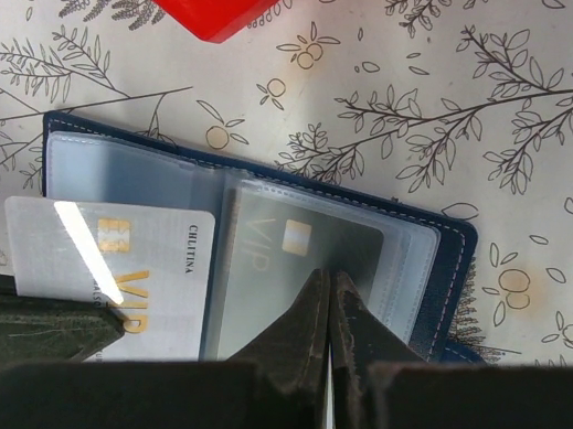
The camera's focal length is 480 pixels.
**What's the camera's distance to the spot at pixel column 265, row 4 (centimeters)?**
It's 12.0 cm away.

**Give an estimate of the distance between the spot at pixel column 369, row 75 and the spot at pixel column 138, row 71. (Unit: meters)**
About 0.081 m.

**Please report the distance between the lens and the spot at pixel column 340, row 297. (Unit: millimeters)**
Approximately 115 mm.

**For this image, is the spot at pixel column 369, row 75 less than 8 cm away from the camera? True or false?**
false

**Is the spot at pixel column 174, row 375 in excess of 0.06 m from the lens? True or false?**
false

